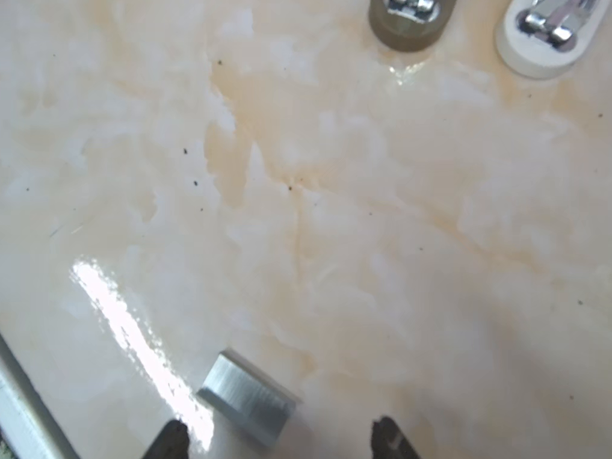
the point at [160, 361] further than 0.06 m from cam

Yes.

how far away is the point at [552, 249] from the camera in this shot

13.0 cm.

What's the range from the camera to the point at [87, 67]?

14.0 cm.

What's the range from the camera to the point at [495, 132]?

13.7 cm.

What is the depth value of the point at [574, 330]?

12.6 cm.

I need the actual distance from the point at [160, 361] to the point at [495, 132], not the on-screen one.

12.7 cm.

